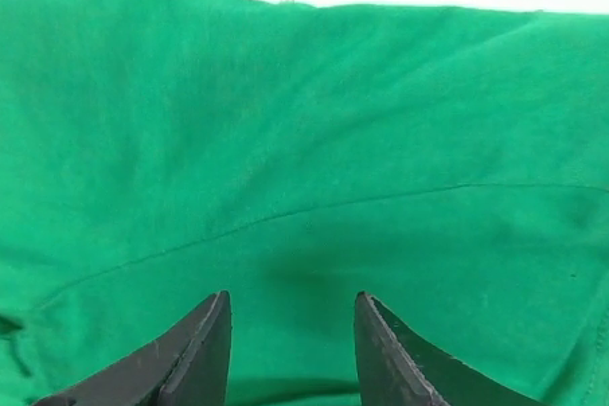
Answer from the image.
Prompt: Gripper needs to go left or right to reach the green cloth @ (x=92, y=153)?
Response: left

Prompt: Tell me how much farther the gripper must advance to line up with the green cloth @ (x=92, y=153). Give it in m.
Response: 0.046 metres

